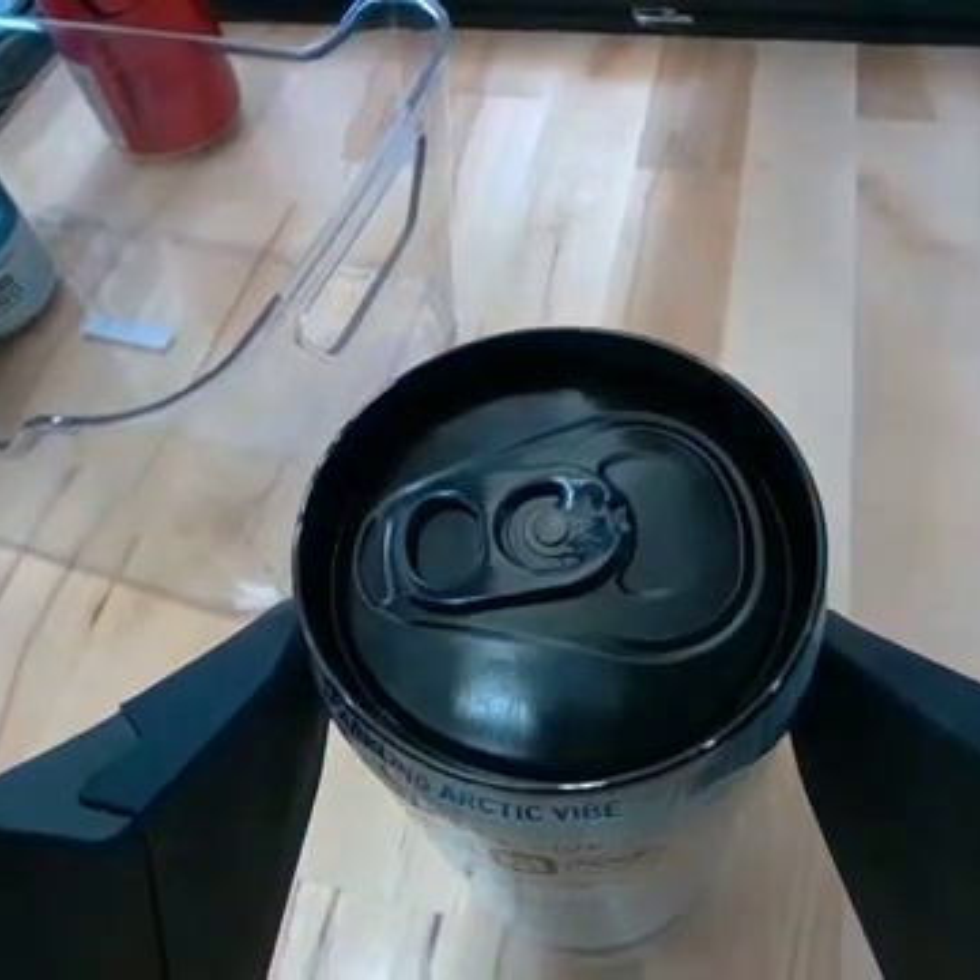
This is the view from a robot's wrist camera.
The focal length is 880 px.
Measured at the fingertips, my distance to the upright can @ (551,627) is 0.9 in.
